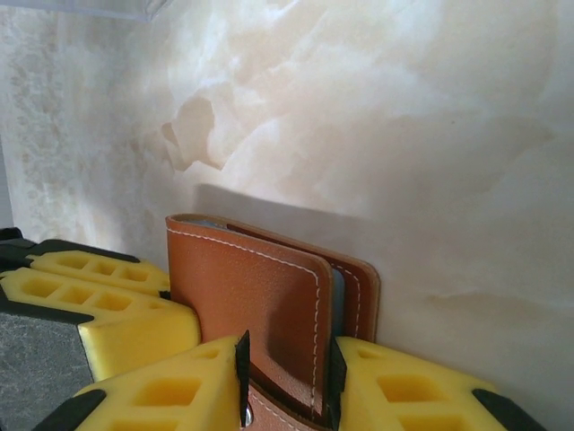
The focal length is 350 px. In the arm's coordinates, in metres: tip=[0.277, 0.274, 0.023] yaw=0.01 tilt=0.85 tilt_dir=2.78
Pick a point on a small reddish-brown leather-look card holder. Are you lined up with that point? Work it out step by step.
Small reddish-brown leather-look card holder: pixel (246, 277)
Where the gripper would land if lowered vertically: (289, 352)
Error right in the picture ≈ -0.015 m
Error up in the picture ≈ 0.017 m
Picture right, in the arm's axes = (cos(yaw), sin(yaw)) = (cos(0.01), sin(0.01)) = (1.000, 0.010)
Picture up, in the arm's axes = (-sin(yaw), cos(yaw)) = (-0.010, 1.000)
Move = error right × picture right + error up × picture up = -0.015 × (1.000, 0.010) + 0.017 × (-0.010, 1.000) = (-0.015, 0.017) m
New position = tip + move = (0.277, 0.274) + (-0.015, 0.017) = (0.262, 0.291) m
Distance to move = √((-0.015)² + 0.017²) = 0.023 m
Lined up (within 0.02 m)? 0.023 ≥ 0.02, so no
